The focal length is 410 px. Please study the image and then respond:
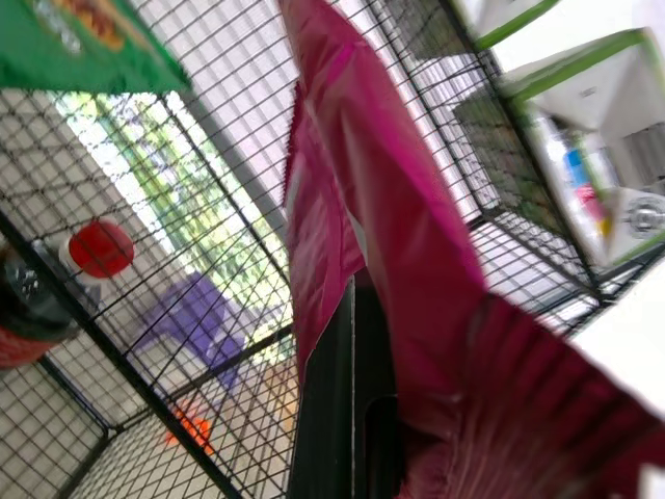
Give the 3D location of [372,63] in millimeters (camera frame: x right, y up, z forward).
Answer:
(12, 47, 104)

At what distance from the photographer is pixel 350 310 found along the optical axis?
73 millimetres

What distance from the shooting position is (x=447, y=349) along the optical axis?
0.211ft

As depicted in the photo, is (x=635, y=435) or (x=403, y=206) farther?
(x=403, y=206)

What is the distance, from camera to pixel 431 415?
6.5 cm

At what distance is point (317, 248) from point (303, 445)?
80mm

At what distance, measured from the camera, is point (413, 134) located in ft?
0.289

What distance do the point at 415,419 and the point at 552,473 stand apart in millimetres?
20

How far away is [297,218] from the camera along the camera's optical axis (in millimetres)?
166

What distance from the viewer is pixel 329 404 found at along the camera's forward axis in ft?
0.208

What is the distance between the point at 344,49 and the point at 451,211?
0.209 ft

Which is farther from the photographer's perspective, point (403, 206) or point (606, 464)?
point (403, 206)

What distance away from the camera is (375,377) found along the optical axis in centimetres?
6.4

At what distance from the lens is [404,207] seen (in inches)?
2.88

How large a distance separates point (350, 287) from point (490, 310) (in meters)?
0.025

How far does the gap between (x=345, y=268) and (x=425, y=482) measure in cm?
5.9

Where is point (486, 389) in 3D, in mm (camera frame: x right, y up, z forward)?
(24, -22, 61)

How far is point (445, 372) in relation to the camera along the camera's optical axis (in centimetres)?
6.4

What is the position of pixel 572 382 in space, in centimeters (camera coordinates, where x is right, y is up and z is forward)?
(3.4, -1.9, 5.6)

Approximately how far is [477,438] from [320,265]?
8.0 cm
